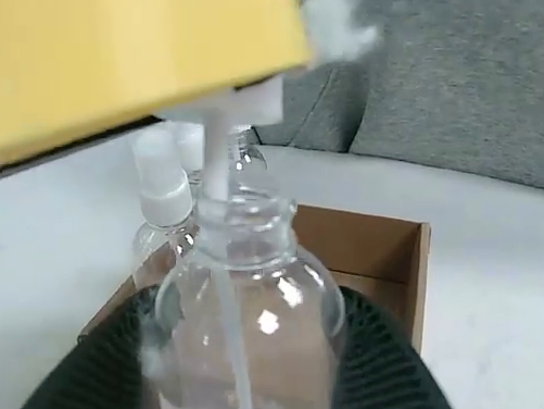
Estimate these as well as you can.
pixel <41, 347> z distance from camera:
11.6 inches
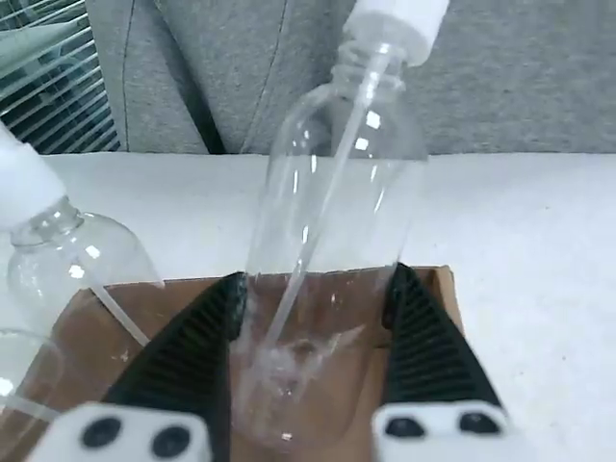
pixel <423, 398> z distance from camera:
3.4 inches
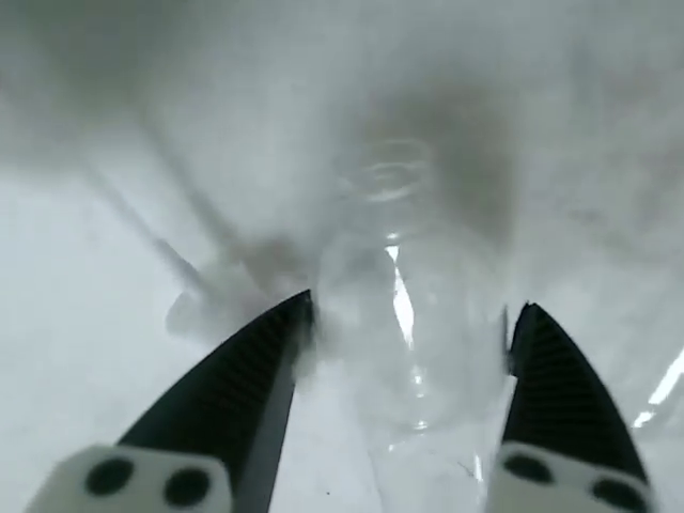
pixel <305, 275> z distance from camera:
5.6 inches
